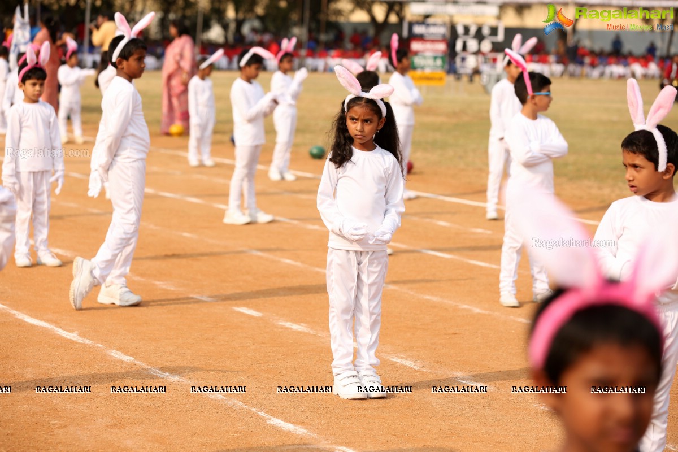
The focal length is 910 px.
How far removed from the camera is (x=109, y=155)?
309 inches

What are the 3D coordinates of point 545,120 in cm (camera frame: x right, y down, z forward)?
(197, -101, 866)

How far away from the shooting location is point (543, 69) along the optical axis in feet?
180

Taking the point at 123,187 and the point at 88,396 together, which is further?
the point at 123,187

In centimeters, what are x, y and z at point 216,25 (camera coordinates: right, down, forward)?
(-822, -1340, 6062)

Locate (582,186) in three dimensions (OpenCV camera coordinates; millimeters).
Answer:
(4348, -712, 16203)

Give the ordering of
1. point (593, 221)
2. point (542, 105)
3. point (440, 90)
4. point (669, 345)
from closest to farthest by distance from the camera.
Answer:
point (669, 345) < point (542, 105) < point (593, 221) < point (440, 90)

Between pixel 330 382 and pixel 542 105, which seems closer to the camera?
pixel 330 382

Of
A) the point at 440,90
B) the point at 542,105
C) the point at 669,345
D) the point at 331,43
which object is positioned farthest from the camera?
the point at 331,43

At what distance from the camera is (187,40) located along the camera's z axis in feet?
72.1

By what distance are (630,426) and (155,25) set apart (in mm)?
57647

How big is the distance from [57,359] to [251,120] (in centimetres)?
604

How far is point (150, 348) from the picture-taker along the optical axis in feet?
22.7

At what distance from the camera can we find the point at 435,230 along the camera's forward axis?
487 inches

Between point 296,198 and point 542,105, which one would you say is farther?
point 296,198

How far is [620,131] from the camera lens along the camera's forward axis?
25.3m

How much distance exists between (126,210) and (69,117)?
18.1 metres

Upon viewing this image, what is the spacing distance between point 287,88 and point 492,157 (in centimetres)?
447

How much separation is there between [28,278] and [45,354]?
8.42ft

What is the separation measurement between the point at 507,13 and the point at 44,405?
65.7 m

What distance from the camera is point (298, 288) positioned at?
902 centimetres

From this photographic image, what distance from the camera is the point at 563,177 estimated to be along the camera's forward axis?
56.3 ft

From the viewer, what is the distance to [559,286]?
82.3 inches
